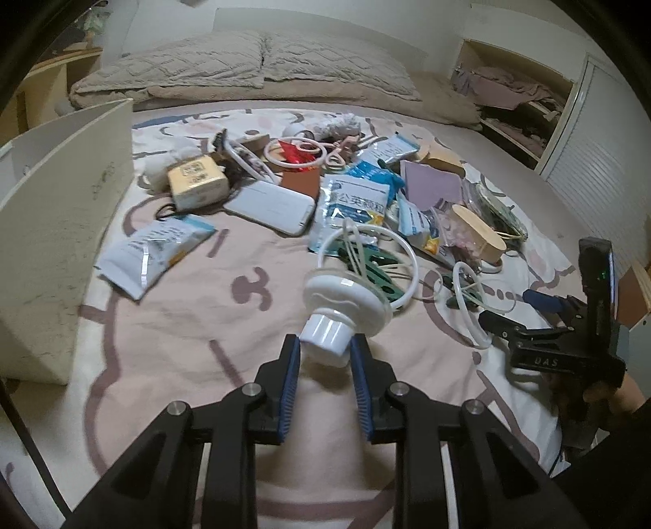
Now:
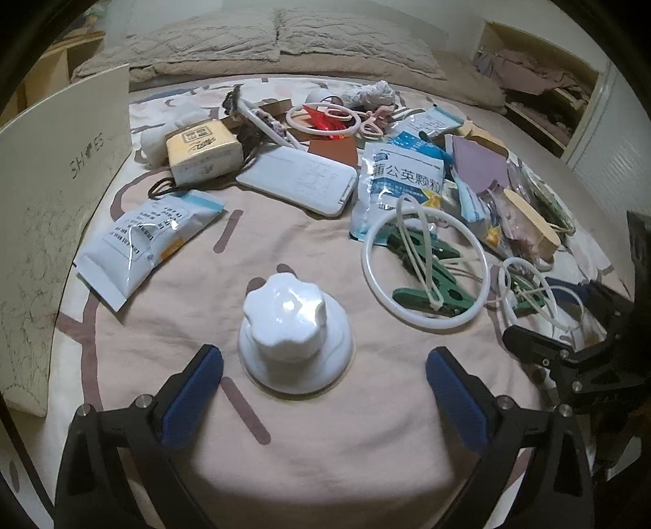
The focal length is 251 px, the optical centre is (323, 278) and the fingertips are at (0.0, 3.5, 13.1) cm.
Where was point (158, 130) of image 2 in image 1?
[159, 161]
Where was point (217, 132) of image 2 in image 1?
[208, 168]
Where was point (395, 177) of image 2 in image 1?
[346, 202]
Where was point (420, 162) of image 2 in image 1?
[368, 189]
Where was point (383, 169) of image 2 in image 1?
[336, 197]
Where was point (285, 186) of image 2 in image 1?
[259, 212]
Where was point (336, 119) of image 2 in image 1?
[306, 152]
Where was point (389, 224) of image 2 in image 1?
[338, 240]
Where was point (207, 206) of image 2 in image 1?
[202, 227]
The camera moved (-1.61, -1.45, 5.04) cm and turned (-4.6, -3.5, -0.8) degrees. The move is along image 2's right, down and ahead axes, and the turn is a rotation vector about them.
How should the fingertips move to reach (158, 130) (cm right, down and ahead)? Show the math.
Same point in image 1: (159, 161)
Lens distortion: too large to triangulate
Estimated depth ≈ 16.1 cm
Right of the camera ≈ -14.9 cm
Down from the camera ≈ -13.4 cm
Offset = (right, down, depth) - fingertips = (-14.9, -13.4, 16.1) - (0.0, 3.5, 13.1) = (-14.9, -16.9, 3.0) cm
Would closing now pinch that exact spot? no
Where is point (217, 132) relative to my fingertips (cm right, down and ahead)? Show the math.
Same point in image 1: (208, 168)
Lens distortion: too large to triangulate
Estimated depth ≈ 15.5 cm
Right of the camera ≈ -8.1 cm
Down from the camera ≈ -11.1 cm
Offset = (right, down, depth) - fingertips = (-8.1, -11.1, 15.5) - (0.0, 3.5, 13.1) = (-8.1, -14.6, 2.4) cm
Would closing now pinch that exact spot? no
